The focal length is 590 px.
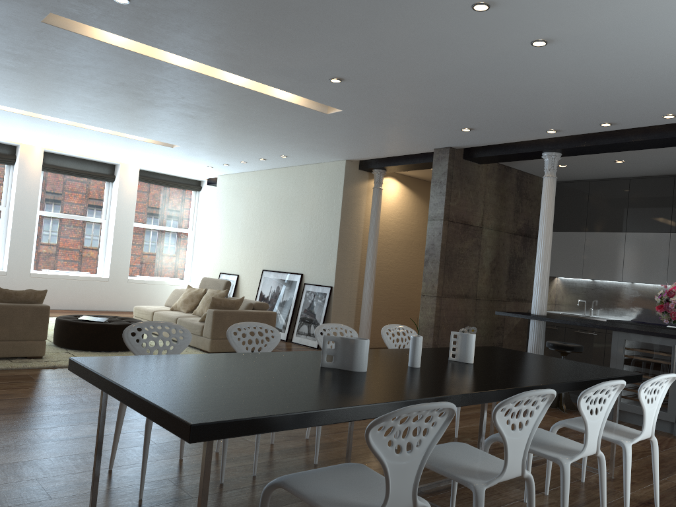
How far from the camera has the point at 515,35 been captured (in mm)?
4098

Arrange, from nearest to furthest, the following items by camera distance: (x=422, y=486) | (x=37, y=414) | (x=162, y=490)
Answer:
(x=162, y=490) → (x=422, y=486) → (x=37, y=414)

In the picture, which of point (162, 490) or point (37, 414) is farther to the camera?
point (37, 414)

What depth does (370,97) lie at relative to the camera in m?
5.85

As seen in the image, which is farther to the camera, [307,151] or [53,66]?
[307,151]

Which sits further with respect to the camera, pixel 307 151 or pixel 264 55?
pixel 307 151

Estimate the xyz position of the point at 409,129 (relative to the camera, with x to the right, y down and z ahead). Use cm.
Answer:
(85, -148, 696)

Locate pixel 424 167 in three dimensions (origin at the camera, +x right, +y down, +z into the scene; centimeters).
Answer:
(128, -128, 872)

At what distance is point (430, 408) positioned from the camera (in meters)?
1.92

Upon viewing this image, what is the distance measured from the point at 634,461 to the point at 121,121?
282 inches

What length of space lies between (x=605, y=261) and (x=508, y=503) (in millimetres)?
6264

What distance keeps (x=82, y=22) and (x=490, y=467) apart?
4350mm

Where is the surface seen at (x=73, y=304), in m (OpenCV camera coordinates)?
(-5.14, 1.00, 11.39)

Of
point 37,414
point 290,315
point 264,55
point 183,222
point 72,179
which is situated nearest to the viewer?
point 37,414

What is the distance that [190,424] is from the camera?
179cm

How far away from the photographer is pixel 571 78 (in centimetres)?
484

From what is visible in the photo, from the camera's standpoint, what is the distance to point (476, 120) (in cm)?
633

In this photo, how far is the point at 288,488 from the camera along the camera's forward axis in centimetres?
212

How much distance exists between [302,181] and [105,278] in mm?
4740

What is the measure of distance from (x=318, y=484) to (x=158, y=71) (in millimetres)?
4669

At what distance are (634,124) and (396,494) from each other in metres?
5.30

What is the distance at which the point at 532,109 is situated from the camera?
5773 mm

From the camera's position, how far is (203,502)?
194 centimetres
